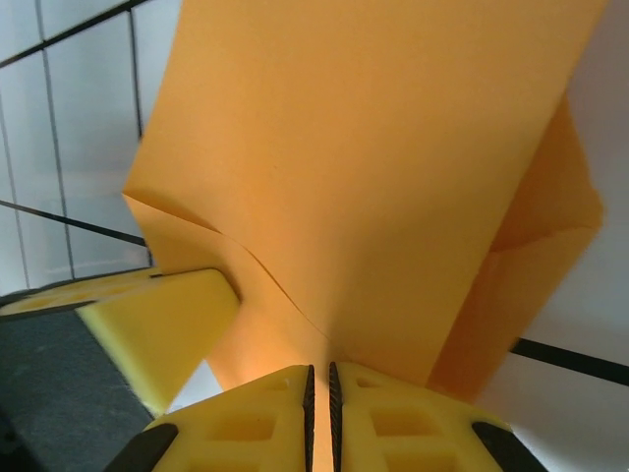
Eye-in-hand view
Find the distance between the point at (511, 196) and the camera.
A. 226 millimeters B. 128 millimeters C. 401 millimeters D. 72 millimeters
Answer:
D.
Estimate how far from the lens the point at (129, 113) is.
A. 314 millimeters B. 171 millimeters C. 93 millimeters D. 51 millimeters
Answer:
B.
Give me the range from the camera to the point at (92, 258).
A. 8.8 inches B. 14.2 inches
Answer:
A.
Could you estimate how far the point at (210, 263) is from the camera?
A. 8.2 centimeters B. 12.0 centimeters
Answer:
B.
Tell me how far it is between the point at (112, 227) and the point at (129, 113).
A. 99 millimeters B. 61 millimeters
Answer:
B.
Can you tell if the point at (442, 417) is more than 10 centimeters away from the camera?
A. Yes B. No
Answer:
B.
